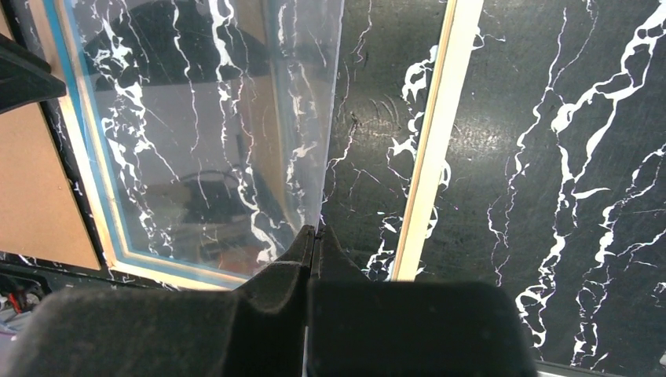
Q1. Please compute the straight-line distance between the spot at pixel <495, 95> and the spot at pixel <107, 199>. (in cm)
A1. approximately 38.5 centimeters

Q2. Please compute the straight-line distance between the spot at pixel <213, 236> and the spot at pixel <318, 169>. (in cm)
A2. approximately 14.7 centimeters

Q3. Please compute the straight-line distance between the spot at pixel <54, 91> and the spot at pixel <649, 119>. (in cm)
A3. approximately 44.1 centimeters

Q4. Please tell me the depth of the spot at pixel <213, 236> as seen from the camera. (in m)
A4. approximately 0.360 meters

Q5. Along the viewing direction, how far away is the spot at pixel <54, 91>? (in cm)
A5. approximately 27.2 centimeters

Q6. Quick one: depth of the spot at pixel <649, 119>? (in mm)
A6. approximately 225 millimeters

